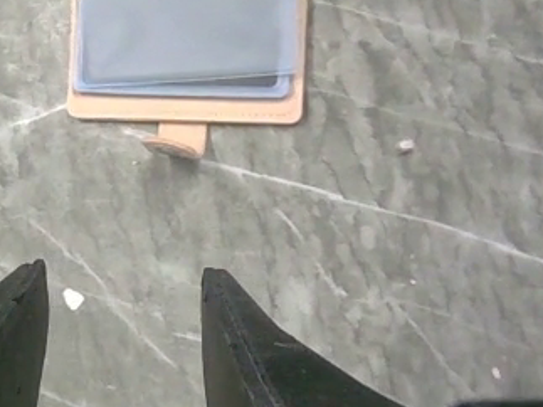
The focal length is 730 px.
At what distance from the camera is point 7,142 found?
328 mm

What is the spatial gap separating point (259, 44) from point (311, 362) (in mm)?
223

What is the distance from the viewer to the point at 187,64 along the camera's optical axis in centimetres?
30.6

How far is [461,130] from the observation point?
31.1 cm

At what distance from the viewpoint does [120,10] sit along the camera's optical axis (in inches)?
12.10

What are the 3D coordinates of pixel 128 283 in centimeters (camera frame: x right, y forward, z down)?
(-6.5, 32.5, 3.6)

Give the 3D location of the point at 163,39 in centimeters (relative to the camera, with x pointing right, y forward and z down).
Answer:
(-4.6, 30.6, -6.9)

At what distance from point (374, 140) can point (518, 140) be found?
5.5 cm

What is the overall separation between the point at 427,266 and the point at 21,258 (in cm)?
18.0

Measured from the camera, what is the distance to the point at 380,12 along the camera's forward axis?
0.312m

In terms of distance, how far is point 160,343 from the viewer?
325mm

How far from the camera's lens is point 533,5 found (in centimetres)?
30.7

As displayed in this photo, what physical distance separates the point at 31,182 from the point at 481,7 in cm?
20.7

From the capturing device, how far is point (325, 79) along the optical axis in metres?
0.315

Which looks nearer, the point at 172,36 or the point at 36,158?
the point at 172,36

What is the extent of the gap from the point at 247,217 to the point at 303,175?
3.0 cm

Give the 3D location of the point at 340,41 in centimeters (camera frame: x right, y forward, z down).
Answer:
(2.7, 31.4, -6.8)

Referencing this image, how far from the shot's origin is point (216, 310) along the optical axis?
0.393 ft

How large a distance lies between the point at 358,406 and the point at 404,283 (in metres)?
0.238
